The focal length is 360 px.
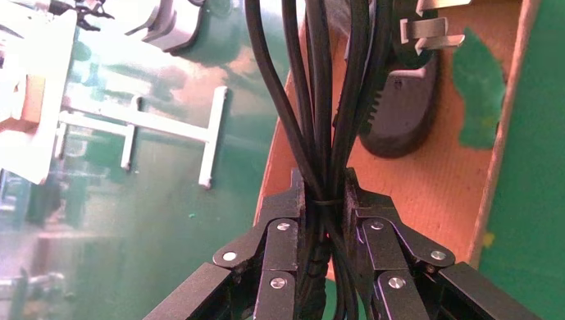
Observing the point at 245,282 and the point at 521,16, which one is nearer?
the point at 245,282

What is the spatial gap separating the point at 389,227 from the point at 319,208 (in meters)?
0.038

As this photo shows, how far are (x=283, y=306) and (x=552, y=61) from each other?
0.875 ft

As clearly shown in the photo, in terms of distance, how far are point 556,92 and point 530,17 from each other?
55 mm

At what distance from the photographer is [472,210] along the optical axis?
26.2cm

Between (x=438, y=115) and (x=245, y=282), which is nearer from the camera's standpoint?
(x=245, y=282)

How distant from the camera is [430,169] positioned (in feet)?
0.952

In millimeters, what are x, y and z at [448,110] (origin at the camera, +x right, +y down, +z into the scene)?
(137, -41, 287)

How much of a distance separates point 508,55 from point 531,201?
0.111 metres

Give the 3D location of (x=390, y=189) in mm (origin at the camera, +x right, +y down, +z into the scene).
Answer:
(96, 26, 310)

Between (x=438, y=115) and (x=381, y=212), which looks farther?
(x=438, y=115)

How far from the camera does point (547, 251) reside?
0.226 meters

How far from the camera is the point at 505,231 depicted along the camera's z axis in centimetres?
24.5

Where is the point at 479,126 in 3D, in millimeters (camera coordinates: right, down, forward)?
(153, -26, 269)

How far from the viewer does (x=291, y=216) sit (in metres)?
0.124

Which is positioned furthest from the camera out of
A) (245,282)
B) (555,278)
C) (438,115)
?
(438,115)

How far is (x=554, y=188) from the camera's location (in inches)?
9.04

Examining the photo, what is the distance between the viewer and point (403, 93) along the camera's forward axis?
0.307m

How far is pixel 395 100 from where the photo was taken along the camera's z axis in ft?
1.020

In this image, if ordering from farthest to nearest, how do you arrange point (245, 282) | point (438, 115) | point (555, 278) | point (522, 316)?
1. point (438, 115)
2. point (555, 278)
3. point (245, 282)
4. point (522, 316)

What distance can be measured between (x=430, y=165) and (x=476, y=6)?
0.436 feet

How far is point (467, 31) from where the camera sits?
287 mm

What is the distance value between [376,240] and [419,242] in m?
0.014
